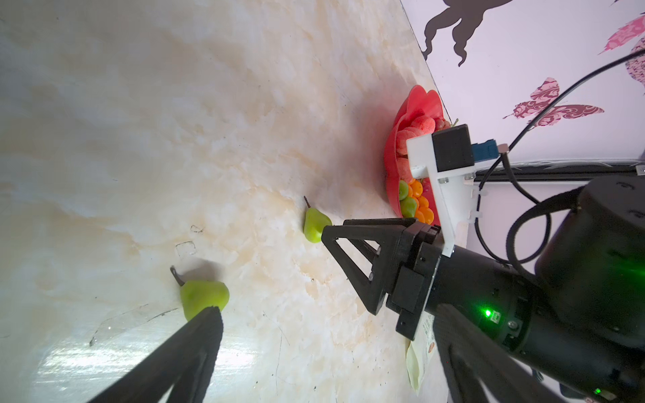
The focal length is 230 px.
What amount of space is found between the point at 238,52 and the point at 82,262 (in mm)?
182

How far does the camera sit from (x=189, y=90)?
17.3 cm

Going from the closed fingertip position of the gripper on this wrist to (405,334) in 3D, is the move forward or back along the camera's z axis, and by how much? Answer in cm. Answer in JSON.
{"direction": "forward", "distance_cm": 6.2}

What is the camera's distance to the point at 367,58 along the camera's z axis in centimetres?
34.0

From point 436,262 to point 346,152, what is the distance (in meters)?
0.192

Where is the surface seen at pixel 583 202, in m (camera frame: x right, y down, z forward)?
(0.135, 0.005, 0.117)

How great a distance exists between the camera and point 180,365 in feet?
0.248

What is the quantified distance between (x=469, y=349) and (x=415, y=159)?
13.3cm

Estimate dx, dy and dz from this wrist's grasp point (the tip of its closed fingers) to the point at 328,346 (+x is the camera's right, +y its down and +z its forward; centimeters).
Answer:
(0.4, 13.5, 19.5)

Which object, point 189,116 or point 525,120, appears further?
point 525,120

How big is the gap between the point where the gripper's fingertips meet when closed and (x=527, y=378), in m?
0.064

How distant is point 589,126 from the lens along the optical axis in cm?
59.1

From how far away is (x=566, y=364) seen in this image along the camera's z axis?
0.133m

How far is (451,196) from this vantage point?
0.584 feet

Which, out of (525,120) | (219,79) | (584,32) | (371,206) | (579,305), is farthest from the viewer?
(525,120)

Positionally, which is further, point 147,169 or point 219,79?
point 219,79

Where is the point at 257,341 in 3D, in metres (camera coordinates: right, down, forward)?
(-0.066, 0.135, 0.217)

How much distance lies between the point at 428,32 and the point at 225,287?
58.7 cm

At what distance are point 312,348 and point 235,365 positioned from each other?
0.098 metres

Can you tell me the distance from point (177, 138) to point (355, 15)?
0.953 ft

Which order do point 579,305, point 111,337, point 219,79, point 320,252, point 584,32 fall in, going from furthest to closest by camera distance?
1. point 584,32
2. point 320,252
3. point 219,79
4. point 111,337
5. point 579,305

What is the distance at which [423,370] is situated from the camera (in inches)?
18.22

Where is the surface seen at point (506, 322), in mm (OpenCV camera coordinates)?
(118, 80, 146)

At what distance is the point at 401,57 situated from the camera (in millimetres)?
419

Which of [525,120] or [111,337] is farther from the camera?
[525,120]

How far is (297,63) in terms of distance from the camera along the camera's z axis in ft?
0.808

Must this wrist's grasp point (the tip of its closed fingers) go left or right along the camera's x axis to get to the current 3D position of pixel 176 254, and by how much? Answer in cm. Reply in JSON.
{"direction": "left", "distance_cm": 11.1}
